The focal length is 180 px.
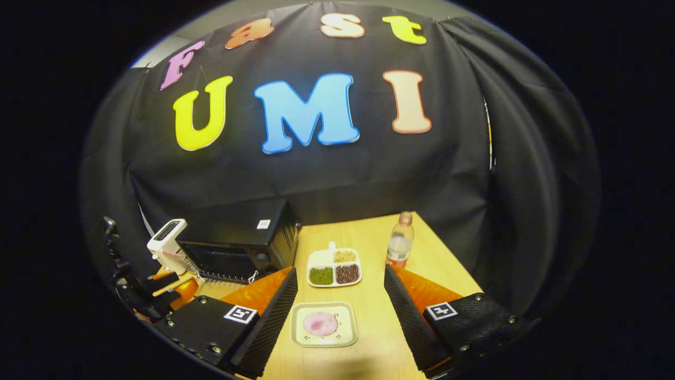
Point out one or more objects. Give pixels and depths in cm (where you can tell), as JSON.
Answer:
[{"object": "white square plate", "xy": [323, 324], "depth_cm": 28.2}, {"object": "water bottle", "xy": [399, 241]}, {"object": "oven", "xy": [238, 241], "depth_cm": 35.7}]

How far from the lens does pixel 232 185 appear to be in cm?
59.9

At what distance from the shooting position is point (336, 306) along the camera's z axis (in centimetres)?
34.0

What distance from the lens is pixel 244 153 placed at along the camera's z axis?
0.564m

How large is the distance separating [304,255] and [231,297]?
0.501 meters

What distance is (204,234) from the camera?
382mm

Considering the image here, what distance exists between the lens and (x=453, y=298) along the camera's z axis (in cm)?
6.8

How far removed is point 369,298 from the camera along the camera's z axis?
1.173 ft

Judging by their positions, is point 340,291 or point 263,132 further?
point 263,132

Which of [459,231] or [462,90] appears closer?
[462,90]

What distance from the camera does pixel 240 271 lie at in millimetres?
401

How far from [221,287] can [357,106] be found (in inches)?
33.21

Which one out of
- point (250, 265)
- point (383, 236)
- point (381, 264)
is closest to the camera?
point (250, 265)

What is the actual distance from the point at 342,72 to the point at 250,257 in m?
0.720

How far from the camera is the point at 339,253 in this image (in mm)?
521

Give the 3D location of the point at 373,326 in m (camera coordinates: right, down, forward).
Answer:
(0.082, 0.343, 0.269)

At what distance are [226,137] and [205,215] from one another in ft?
1.092

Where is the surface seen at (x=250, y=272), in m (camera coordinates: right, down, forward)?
(-0.244, 0.257, 0.393)
